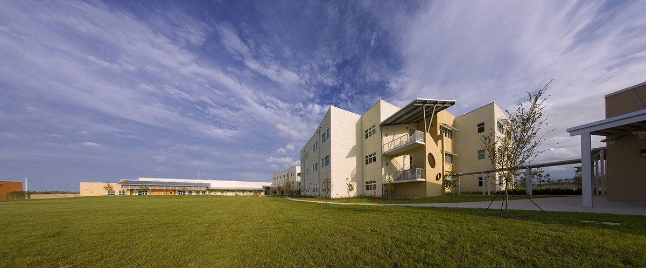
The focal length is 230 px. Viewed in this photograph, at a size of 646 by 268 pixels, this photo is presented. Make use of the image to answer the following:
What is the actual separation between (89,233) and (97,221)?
3.31m

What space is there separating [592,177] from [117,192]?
316 feet

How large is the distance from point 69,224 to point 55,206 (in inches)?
623

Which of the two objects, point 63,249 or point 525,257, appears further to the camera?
point 63,249

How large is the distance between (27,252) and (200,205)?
15.1m

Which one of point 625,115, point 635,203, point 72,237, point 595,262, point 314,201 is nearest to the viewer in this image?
point 595,262

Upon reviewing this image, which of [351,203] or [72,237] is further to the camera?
[351,203]

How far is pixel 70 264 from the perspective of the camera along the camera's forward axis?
404 cm

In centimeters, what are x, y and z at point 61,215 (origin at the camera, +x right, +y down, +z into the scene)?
(-1237, 387, 1095)

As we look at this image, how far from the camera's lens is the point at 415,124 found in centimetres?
2911

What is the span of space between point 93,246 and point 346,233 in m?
5.78

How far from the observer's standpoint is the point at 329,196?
28797 mm

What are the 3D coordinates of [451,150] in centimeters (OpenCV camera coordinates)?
(1591, 206, 2856)

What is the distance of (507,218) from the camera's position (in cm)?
708

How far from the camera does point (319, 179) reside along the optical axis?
35594 mm

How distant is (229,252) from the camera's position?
4680 millimetres

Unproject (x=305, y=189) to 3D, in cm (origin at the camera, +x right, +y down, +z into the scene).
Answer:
(-369, 1170, 4884)

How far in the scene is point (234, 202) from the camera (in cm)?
2338

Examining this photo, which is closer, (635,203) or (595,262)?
(595,262)

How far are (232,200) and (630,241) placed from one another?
2954 cm

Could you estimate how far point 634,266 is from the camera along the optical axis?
10.7ft

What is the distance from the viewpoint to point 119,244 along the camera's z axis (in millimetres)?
5301

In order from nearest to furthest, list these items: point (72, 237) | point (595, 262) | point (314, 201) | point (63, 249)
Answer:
point (595, 262) → point (63, 249) → point (72, 237) → point (314, 201)
